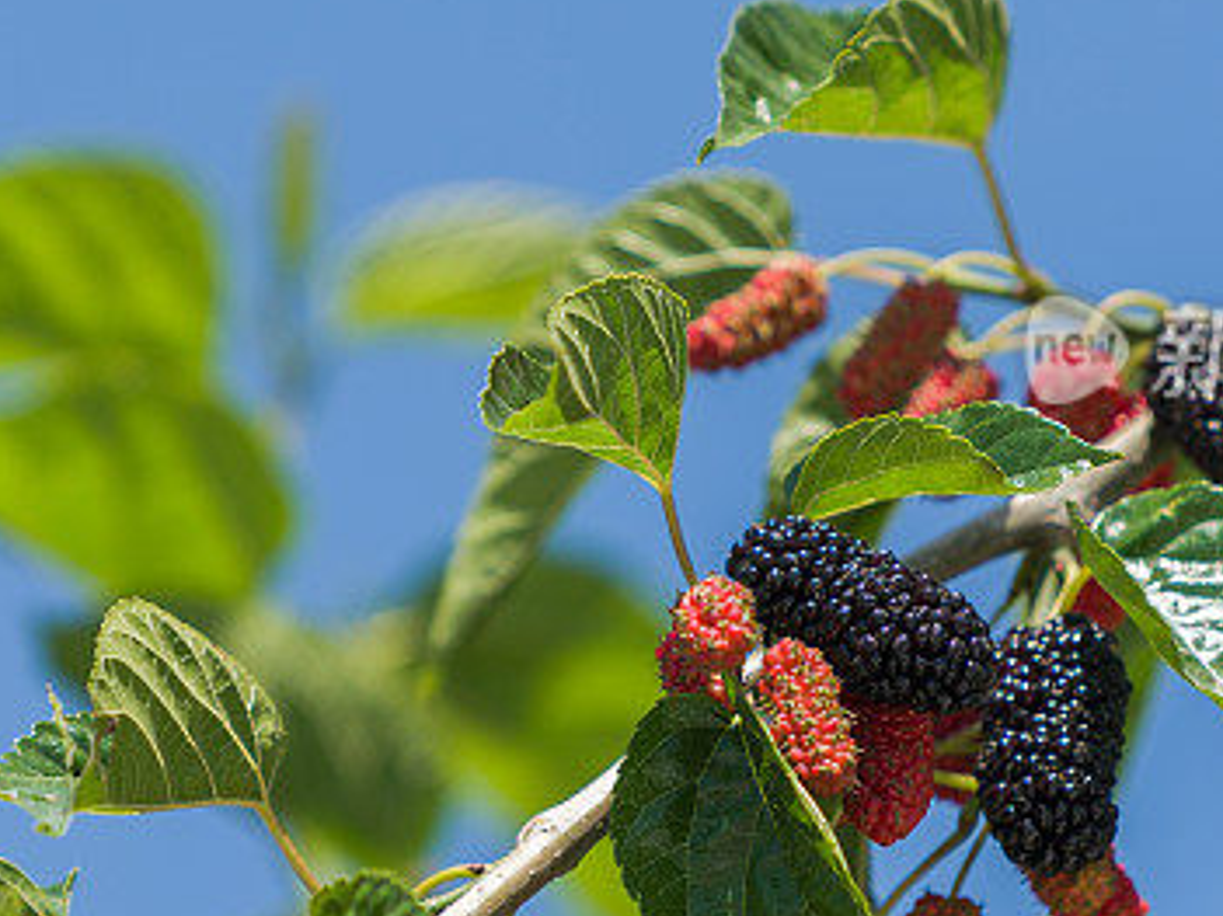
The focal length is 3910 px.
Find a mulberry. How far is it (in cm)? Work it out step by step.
Pixel: (865, 614)
Endpoints: (740, 541), (991, 687)
Size in the image = sqrt((991 - 740)**2 + (687 - 541)**2) = 290 px
Physical size ~ 2.7 cm
Distance from the camera = focal length * physical size / size in the image = 3910 * 2.7 / 290 = 36.4 cm
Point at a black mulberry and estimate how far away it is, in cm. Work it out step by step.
Pixel: (1054, 747)
Endpoints: (1043, 875), (1064, 614)
Size in the image = sqrt((1064 - 1043)**2 + (875 - 614)**2) = 262 px
Physical size ~ 2.4 cm
Distance from the camera = focal length * physical size / size in the image = 3910 * 2.4 / 262 = 35.8 cm
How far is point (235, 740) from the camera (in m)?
0.369
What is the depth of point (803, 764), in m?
0.352
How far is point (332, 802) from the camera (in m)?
0.570
